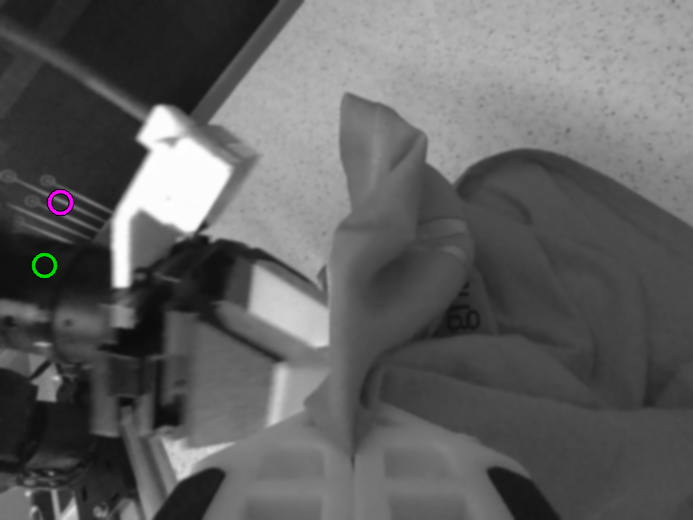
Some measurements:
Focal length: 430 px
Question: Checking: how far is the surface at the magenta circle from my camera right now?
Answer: 606 mm

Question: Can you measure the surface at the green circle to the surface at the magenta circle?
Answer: 511 mm

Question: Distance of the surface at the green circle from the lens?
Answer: 188 mm

